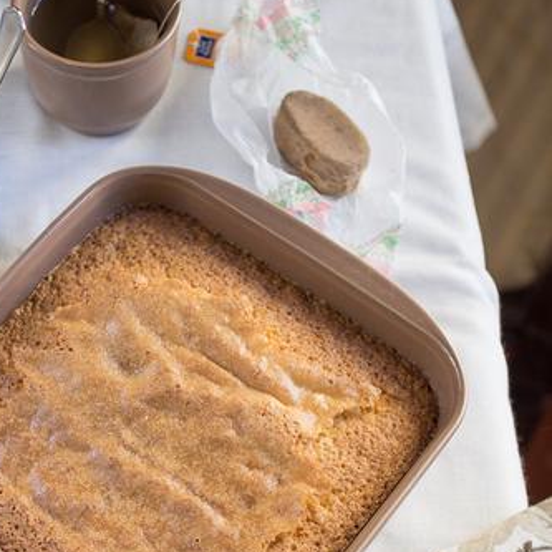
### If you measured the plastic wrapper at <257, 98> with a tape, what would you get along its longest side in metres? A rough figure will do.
0.14 m

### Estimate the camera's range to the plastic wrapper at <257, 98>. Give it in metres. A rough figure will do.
0.86 m

